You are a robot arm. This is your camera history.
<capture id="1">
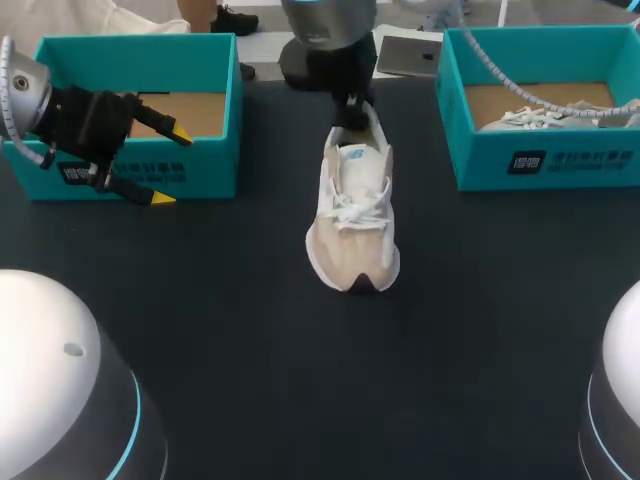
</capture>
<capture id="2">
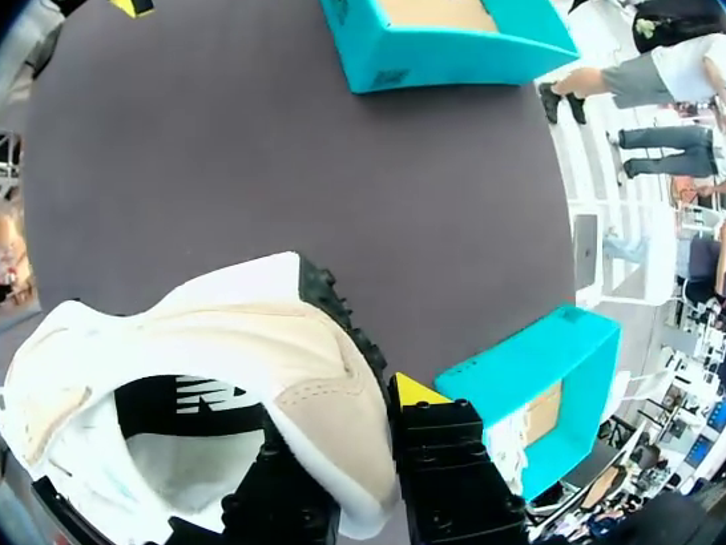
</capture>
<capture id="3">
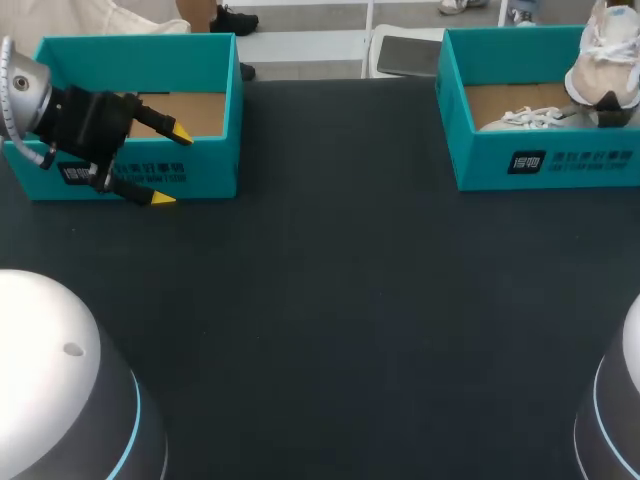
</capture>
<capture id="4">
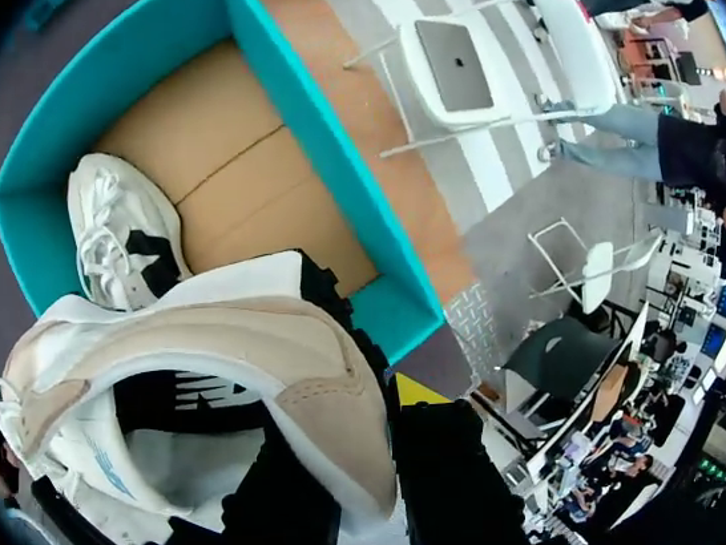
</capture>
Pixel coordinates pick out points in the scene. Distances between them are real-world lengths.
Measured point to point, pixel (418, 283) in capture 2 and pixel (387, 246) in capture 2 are 65 mm apart.
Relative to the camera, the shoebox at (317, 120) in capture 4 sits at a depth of 168 mm.
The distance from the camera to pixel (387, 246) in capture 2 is 345 mm.
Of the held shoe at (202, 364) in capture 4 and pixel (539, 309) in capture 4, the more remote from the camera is pixel (539, 309) in capture 4.
